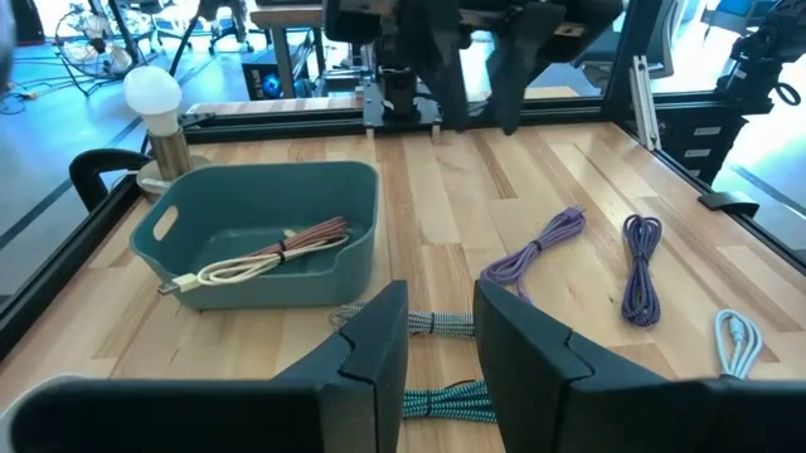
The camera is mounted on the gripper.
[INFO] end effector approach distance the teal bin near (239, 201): 13.1 in
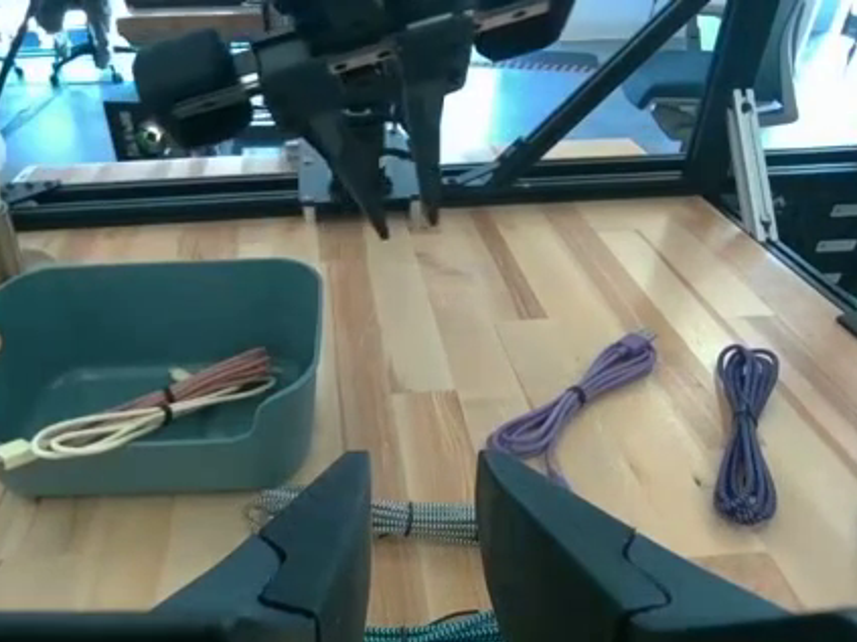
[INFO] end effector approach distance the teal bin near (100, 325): 13.1 in
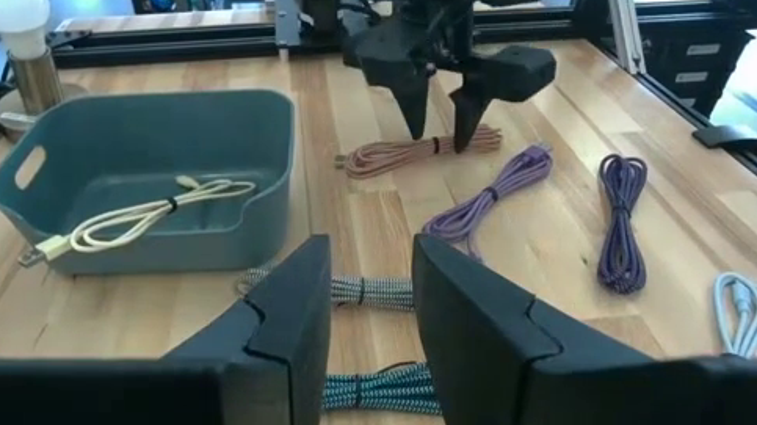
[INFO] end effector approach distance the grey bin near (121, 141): 13.1 in
